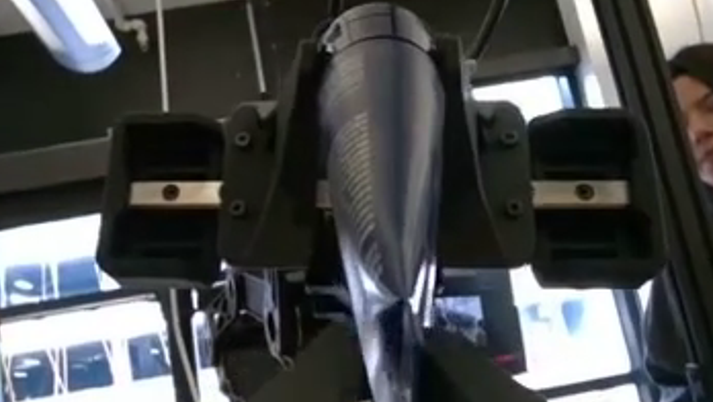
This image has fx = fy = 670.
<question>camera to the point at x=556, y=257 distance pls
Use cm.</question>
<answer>22.8 centimetres.</answer>
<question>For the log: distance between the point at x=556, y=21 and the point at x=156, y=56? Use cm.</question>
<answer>201.1 centimetres.</answer>
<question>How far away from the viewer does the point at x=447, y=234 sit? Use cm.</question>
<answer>19.3 centimetres.</answer>
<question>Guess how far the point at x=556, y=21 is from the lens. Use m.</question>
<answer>3.472 metres.</answer>
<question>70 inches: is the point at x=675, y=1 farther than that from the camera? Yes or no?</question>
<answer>Yes.</answer>
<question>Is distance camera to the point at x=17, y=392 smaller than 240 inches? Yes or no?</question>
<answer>Yes.</answer>
